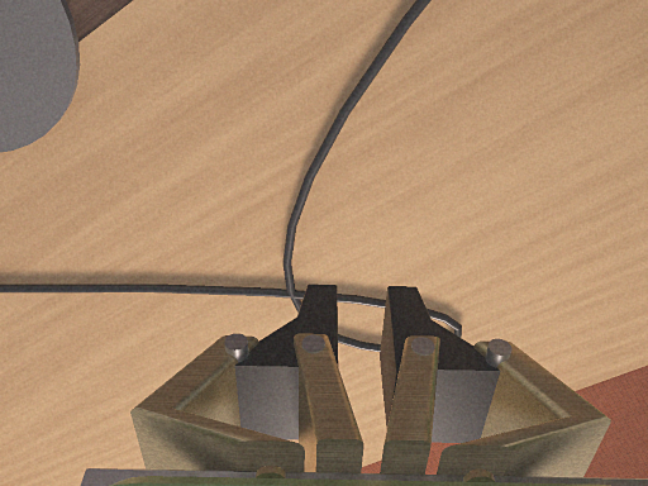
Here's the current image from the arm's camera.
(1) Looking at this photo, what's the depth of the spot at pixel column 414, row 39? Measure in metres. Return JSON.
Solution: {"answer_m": 0.224}
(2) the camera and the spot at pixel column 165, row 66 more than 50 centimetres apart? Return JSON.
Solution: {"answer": false}
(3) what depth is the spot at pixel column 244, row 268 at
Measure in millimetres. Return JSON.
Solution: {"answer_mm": 289}
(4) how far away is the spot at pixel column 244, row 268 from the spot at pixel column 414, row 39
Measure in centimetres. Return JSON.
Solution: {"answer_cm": 13.0}
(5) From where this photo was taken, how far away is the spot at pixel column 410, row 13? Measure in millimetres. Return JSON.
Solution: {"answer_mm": 215}
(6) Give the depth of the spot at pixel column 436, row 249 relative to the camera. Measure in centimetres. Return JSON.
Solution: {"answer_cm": 28.0}
